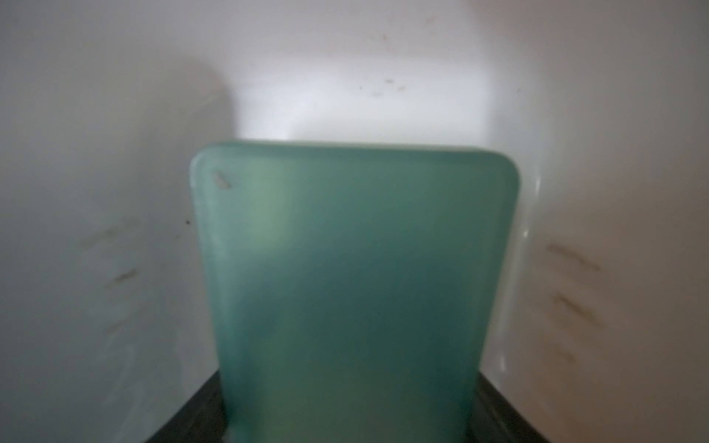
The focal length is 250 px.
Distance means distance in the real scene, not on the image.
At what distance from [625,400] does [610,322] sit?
0.055 feet

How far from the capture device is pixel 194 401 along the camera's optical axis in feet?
0.221

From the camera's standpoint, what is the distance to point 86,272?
2.83 inches

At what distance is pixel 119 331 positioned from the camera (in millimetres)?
83

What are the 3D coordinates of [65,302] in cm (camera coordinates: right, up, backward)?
(-7.7, -2.1, -6.7)

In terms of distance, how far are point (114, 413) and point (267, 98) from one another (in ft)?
0.361

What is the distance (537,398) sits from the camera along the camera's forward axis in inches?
3.40

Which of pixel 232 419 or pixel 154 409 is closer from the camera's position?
pixel 232 419

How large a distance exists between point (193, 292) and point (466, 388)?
0.339 feet

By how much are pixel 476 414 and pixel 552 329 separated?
0.037 meters

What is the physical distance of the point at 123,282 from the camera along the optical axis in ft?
0.272

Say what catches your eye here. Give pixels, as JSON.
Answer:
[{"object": "green pencil case", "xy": [353, 268]}]

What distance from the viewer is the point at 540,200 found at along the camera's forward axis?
0.079 m

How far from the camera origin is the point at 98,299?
7.6 centimetres

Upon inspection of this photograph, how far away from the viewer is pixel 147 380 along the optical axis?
0.310 ft

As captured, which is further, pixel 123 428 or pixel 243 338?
pixel 123 428

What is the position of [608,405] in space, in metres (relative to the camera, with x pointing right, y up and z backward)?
(0.067, -0.045, -0.064)
